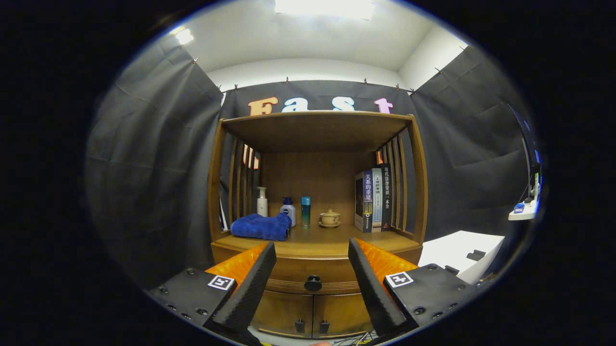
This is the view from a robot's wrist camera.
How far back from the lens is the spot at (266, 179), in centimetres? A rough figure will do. 72 centimetres
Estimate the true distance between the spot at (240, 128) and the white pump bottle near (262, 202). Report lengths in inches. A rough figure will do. 14 inches
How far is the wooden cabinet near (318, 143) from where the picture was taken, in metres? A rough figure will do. 0.60 metres
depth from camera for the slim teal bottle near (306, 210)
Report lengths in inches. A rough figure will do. 24 inches
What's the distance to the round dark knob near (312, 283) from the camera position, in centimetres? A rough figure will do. 26 centimetres
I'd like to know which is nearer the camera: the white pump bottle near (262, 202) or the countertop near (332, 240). the countertop
